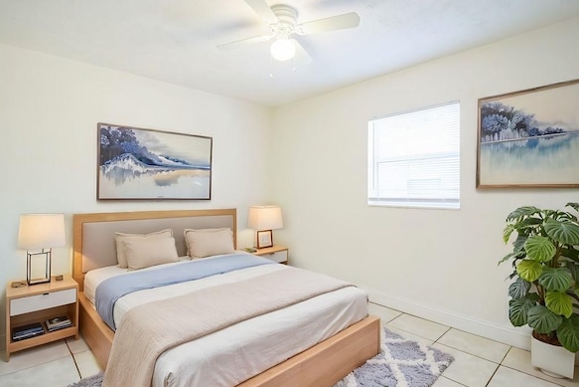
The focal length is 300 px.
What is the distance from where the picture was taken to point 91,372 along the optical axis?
215cm

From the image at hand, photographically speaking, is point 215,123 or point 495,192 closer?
point 495,192

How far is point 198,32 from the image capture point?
247cm

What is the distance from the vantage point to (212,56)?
2918 millimetres

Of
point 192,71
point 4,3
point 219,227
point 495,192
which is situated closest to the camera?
point 4,3

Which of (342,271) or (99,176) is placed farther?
(342,271)

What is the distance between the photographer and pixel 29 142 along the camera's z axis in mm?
2755

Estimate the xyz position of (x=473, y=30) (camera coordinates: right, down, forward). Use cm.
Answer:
(147, -131, 247)

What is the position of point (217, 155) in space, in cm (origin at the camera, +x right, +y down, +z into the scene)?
(-97, -51, 410)

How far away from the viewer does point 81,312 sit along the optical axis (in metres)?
2.68

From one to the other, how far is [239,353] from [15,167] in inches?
105

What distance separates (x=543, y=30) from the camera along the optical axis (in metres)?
2.45

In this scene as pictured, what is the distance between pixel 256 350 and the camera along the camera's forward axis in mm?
1678

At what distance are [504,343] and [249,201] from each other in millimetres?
3291

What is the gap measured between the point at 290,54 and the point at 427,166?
1.92 meters

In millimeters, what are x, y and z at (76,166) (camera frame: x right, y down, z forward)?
(-2132, -267, 3018)

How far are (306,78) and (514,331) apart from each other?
315cm

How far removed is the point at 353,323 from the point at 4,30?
3.57 meters

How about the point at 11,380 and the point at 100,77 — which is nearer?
the point at 11,380

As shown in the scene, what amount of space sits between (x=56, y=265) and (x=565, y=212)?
14.5ft

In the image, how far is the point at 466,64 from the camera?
9.36 ft

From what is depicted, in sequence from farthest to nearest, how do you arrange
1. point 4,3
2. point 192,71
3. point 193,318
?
point 192,71 → point 4,3 → point 193,318

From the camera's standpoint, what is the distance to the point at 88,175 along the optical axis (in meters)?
3.09
